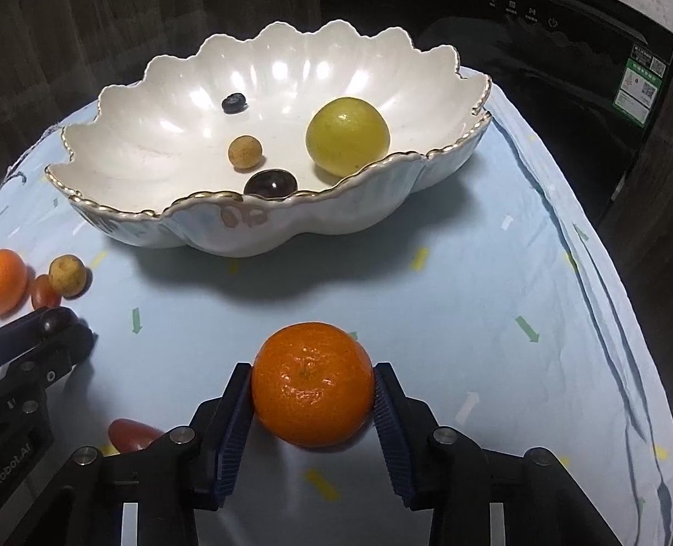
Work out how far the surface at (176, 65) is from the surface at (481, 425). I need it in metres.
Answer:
Approx. 0.354 metres
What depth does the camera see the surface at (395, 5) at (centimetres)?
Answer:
Approx. 40.2 centimetres
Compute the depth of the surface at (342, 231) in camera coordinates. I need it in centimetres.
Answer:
Approx. 14.3 centimetres
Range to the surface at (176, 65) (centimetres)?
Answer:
Approx. 24.6 centimetres
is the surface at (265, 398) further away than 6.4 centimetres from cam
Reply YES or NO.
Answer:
YES
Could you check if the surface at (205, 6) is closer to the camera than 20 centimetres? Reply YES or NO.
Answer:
NO
